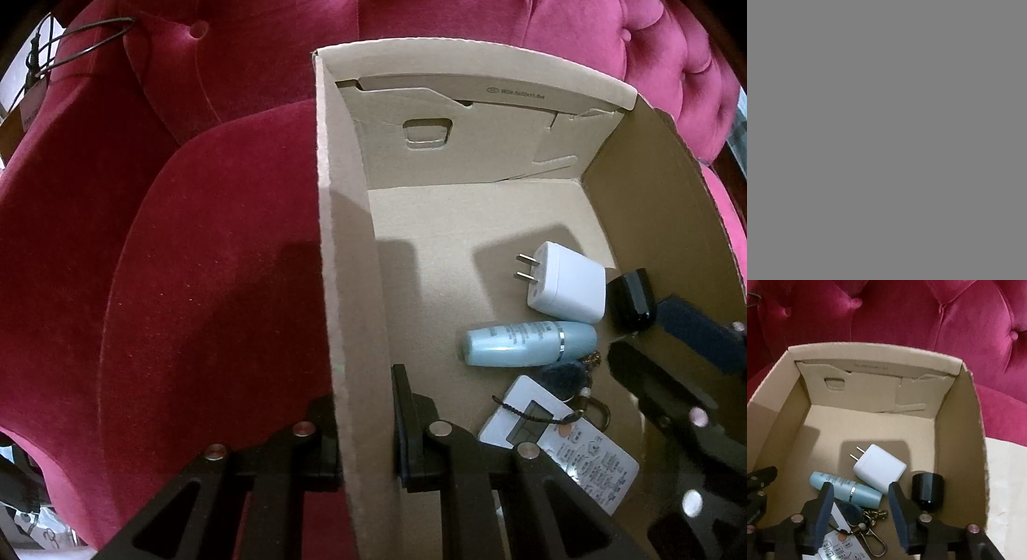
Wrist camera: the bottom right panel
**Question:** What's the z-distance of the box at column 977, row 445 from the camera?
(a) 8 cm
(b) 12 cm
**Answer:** b

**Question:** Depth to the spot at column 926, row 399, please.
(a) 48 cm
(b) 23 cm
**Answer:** b

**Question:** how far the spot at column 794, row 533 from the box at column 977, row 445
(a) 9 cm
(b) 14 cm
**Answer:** b

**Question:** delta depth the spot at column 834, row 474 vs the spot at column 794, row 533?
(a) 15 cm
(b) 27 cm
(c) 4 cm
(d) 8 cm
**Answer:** a

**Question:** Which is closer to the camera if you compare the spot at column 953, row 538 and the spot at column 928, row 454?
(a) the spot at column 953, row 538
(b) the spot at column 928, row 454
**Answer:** a

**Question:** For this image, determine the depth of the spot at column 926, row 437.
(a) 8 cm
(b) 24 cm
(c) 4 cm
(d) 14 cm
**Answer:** b

